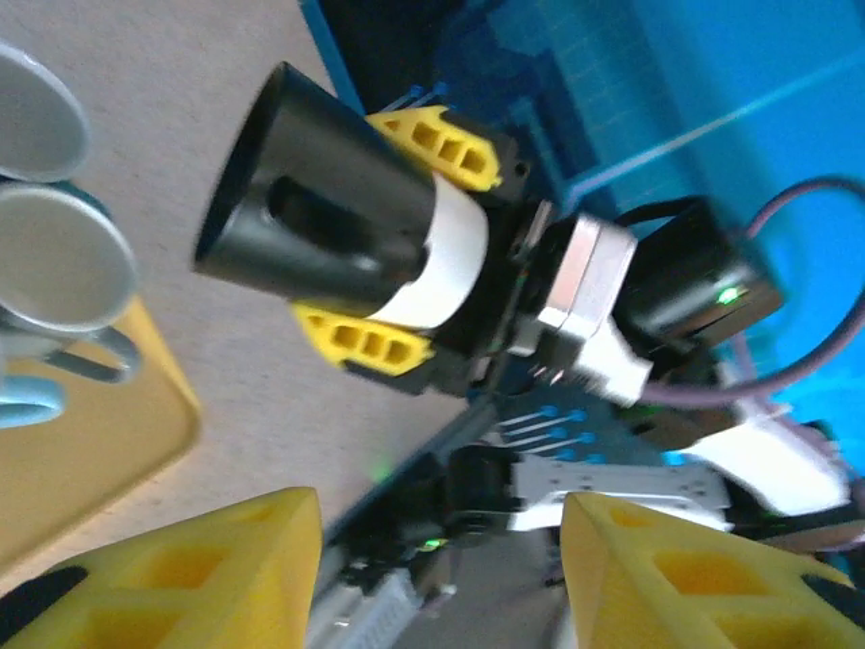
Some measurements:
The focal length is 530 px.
Q: Sideways bump of the mug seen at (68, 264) with the gripper: trailing edge is right or left, camera view?
A: right
Q: Taking leftward in the camera view as positive, is the sideways position of the mug minus that of the gripper positive or negative?
A: positive
Q: Moving the yellow tray seen at (68, 465) which way, left or right, would make it less off-centre in the picture?
A: right
